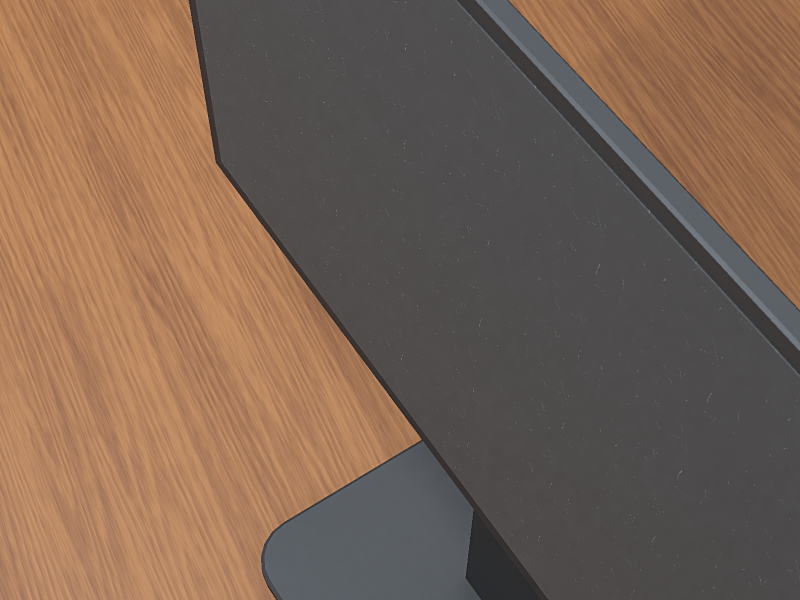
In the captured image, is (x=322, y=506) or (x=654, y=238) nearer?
(x=654, y=238)

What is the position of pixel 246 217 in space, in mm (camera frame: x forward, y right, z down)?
(933, -97, -52)

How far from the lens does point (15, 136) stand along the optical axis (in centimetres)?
96.6

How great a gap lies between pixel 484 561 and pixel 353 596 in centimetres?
8.5

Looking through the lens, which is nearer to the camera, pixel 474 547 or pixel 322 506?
pixel 474 547

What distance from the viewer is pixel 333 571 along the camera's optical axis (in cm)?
79.9

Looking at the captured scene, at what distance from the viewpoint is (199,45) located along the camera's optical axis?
0.70 m

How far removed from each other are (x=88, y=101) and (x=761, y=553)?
660 millimetres

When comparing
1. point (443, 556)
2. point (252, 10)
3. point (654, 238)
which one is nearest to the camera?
point (654, 238)

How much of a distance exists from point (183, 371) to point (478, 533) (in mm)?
231

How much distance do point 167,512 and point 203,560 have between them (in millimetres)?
36

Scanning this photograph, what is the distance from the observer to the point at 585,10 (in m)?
1.03

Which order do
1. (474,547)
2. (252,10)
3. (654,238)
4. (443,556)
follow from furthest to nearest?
(443,556) → (474,547) → (252,10) → (654,238)

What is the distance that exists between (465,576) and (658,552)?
0.981 ft

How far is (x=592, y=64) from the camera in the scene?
1001 millimetres

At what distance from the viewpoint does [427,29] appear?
0.47 meters

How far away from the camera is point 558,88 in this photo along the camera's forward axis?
1.343 feet

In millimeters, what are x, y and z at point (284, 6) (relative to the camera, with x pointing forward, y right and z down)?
(570, -45, -113)

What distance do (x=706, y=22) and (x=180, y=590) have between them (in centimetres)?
52.8

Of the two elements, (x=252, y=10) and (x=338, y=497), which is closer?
(x=252, y=10)

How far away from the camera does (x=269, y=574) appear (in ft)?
2.62

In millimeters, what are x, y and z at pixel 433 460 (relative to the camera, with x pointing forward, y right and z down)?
(834, 19, 91)

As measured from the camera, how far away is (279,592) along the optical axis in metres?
0.79
